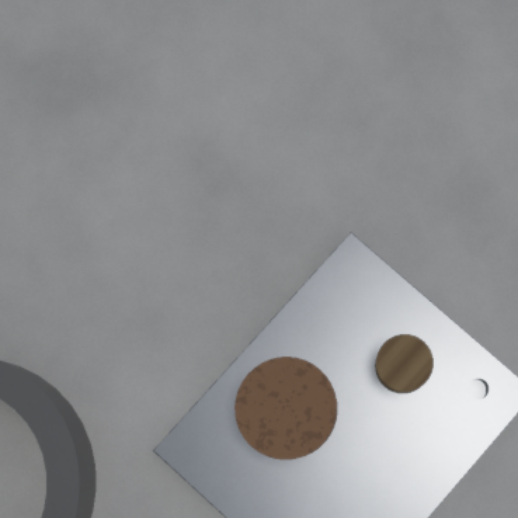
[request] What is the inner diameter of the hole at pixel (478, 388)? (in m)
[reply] 0.008 m
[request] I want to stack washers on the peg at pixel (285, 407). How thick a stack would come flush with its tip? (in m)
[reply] 0.014 m
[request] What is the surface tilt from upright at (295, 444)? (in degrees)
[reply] 90°
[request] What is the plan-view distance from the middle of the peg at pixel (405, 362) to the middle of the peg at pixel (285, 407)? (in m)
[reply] 0.047 m
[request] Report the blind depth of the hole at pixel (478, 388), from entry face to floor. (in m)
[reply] 0.009 m
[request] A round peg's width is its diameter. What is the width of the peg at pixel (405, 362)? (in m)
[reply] 0.021 m
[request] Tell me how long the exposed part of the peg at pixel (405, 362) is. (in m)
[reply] 0.016 m
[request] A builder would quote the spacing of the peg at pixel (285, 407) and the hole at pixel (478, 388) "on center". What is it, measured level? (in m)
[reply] 0.073 m
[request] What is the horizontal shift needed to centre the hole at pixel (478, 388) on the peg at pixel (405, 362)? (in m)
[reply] 0.030 m
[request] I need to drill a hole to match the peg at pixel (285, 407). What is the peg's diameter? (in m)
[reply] 0.038 m
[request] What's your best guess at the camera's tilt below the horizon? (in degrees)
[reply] 78°
